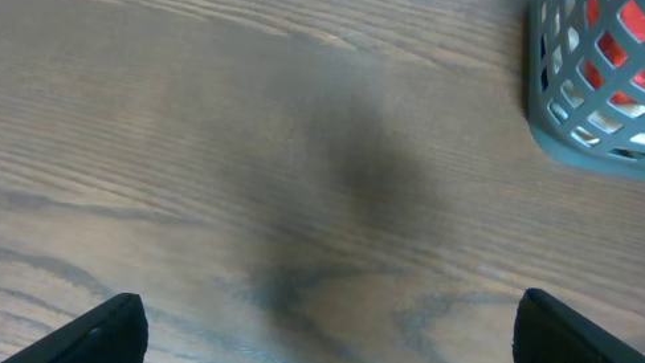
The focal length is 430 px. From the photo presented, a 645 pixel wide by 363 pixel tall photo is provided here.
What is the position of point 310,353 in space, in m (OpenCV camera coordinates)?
(-0.008, 0.110, 0.280)

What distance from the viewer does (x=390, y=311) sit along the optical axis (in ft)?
0.960

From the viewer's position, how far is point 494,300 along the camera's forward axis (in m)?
0.299

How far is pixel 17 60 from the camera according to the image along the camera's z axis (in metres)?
0.353

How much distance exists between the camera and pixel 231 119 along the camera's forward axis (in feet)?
1.122

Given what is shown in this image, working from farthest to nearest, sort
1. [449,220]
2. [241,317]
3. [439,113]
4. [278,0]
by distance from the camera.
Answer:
1. [278,0]
2. [439,113]
3. [449,220]
4. [241,317]

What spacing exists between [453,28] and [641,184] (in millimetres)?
199

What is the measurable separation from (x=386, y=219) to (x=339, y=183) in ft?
0.142

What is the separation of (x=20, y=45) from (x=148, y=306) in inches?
10.20

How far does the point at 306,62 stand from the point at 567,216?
23.8cm

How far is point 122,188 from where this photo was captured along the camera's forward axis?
31.5 centimetres

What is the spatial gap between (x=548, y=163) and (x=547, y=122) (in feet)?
0.119

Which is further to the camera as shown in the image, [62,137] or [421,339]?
[62,137]

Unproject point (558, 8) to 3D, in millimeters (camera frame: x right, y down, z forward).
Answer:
(172, -126, 310)

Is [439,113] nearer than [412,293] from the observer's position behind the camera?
No

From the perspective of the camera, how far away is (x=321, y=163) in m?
0.331

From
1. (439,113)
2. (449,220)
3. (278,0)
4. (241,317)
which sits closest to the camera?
(241,317)

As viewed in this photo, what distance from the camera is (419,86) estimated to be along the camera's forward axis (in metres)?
0.363

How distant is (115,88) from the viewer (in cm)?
34.8

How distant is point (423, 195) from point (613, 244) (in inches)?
5.61

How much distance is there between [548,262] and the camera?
1.020 ft

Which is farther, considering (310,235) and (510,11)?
(510,11)

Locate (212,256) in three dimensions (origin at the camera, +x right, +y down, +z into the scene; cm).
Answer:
(-7.7, 5.2, 30.0)
